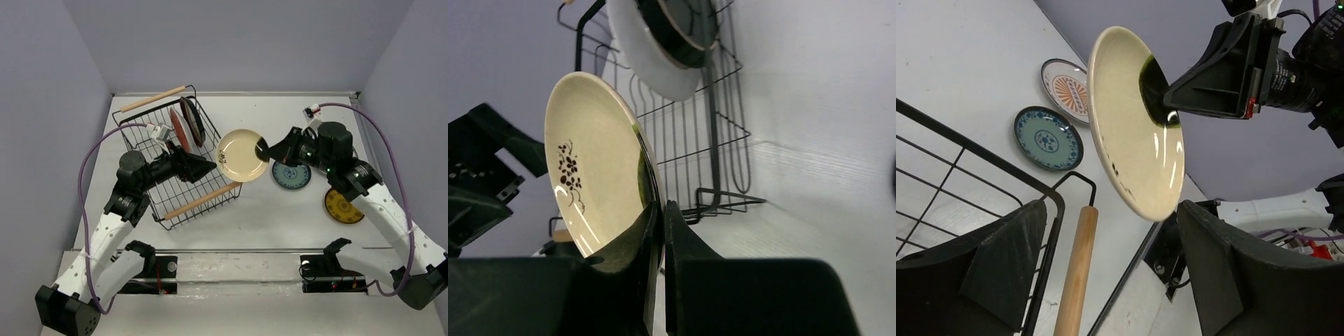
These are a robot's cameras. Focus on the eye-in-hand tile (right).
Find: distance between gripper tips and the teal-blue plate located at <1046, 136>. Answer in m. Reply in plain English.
approx 0.431m
